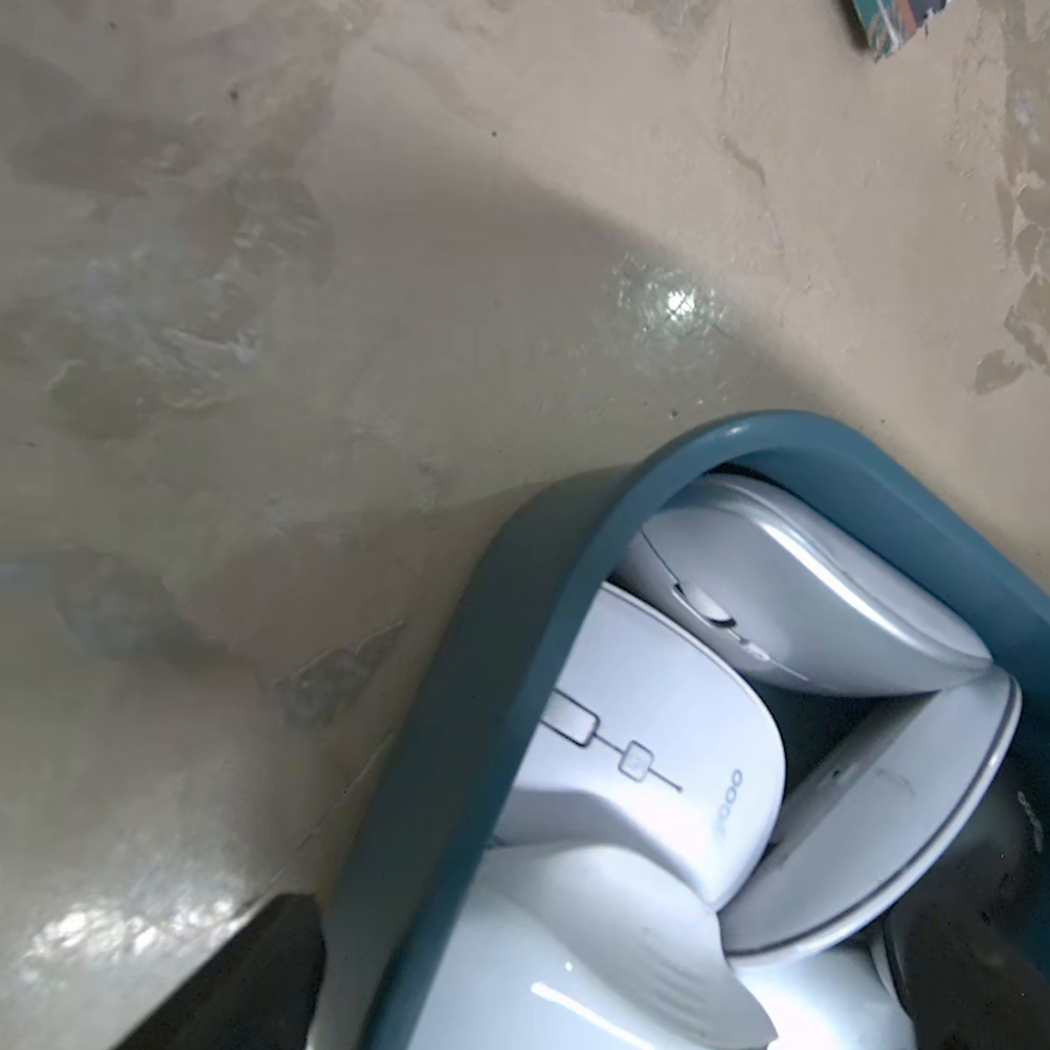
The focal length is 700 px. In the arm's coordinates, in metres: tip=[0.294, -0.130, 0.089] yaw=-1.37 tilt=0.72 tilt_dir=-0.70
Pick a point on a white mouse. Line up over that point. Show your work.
White mouse: at (575, 1009)
Where the gripper would land: (439, 762)
Offset right in the image ≈ 0.005 m
Offset up in the image ≈ -0.025 m
Image right, in the arm's axes = (cos(yaw), sin(yaw)) = (cos(-1.37), sin(-1.37)) = (0.199, -0.980)
Image up, in the arm's axes = (-sin(yaw), cos(yaw)) = (0.980, 0.199)
Move = offset right · image right + offset up · image up = 0.005 · (0.199, -0.980) + (-0.025) · (0.980, 0.199) = (-0.024, -0.010) m
New position = tip + move = (0.294, -0.130) + (-0.024, -0.010) = (0.270, -0.140) m
Length of the move = √((-0.024)² + (-0.010)²) = 0.026 m
Lined up before moving (within 0.02 m)? 0.026 ≥ 0.02, so no
